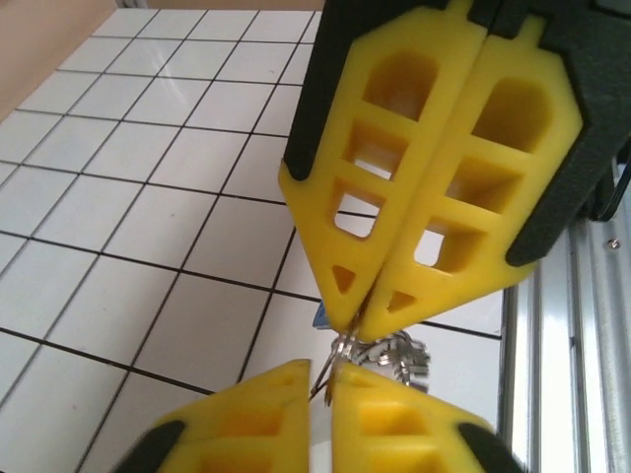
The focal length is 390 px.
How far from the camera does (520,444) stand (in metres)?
0.267

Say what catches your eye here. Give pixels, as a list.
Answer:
- keyring (342, 347)

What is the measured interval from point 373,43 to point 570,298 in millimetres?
342

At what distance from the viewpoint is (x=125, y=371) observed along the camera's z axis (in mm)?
339

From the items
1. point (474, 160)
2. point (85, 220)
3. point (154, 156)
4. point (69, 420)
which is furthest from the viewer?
point (154, 156)

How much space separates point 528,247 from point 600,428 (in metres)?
0.288

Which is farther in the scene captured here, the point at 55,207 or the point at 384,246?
the point at 55,207

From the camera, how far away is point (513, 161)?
0.066 metres

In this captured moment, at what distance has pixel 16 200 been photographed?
1.569 feet

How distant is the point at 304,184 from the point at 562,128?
1.76 inches

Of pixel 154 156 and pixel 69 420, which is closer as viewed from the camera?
pixel 69 420

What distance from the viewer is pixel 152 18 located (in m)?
0.697

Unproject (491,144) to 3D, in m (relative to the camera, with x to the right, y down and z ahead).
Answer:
(0.030, -0.016, 0.066)

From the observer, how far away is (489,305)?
0.327 meters

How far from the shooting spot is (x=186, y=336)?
349 mm

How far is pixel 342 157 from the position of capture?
0.240ft

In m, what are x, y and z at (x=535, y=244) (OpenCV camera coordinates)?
(0.040, 0.001, 0.070)

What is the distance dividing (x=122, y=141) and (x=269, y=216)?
254 mm
